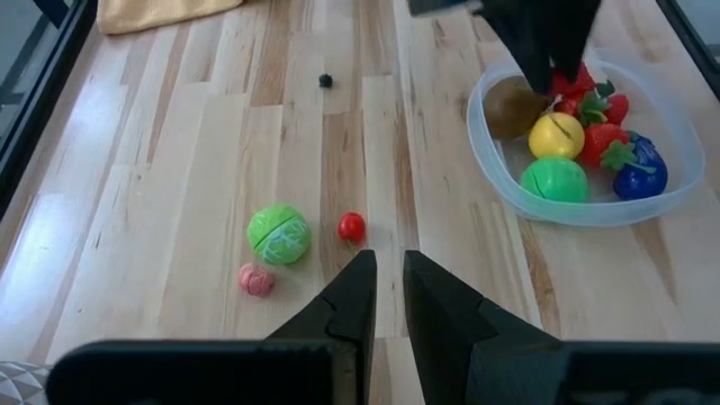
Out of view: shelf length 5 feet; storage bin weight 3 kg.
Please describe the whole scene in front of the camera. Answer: A black gripper is over a light wooden table with a few small items on it, including a green ball-like toy, a small red round item, a pinkish lump and a small dark piece. On the right, a clear plastic container holds colorful toy fruits and vegetables, with another dark gripper-like shape above it. A yellowish cloth lies at the top left.
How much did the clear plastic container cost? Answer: Can't tell from the photo.
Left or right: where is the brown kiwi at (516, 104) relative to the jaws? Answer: Right.
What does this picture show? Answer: It shows a wooden tabletop with toy produce, some of it loose and some in a clear plastic container, with black gripper fingers in the foreground.
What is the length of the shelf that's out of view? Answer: The shelf is 5 feet long.
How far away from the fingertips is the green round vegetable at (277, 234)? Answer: Roughly 18.6 centimeters.
